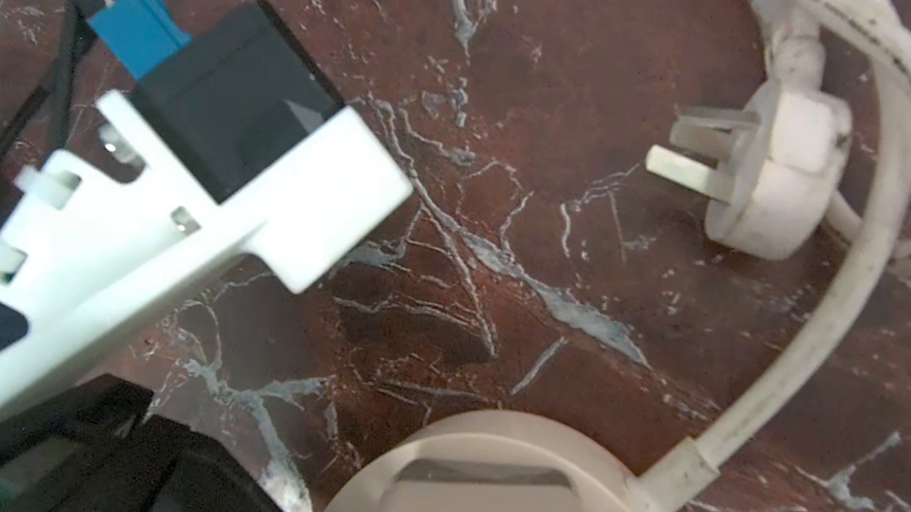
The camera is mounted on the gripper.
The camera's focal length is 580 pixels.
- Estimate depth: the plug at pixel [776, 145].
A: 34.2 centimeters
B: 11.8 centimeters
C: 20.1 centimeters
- B: 11.8 centimeters
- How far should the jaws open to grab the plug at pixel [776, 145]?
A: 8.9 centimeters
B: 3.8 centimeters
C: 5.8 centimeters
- B: 3.8 centimeters
